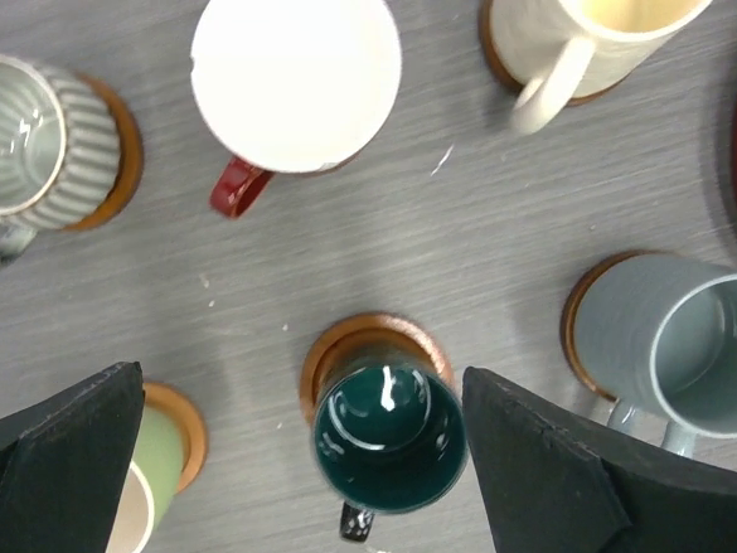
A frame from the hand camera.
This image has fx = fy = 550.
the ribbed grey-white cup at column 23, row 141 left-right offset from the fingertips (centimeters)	left: 19.7
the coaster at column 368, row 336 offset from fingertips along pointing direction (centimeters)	14.6
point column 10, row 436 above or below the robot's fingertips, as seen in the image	below
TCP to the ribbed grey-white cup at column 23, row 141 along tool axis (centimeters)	24.8
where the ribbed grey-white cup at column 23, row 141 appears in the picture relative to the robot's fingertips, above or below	above
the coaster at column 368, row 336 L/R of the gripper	right
